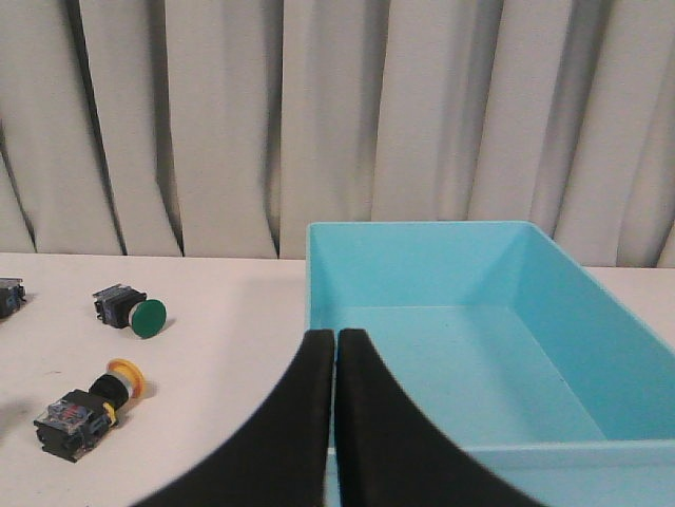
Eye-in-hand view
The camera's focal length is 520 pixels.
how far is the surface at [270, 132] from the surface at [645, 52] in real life ~419 mm.
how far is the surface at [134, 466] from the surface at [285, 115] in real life ~391 mm.
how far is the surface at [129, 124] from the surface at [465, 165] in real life ~404 mm.
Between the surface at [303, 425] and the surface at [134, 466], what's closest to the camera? The surface at [303, 425].
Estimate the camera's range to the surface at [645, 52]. ~554 mm.
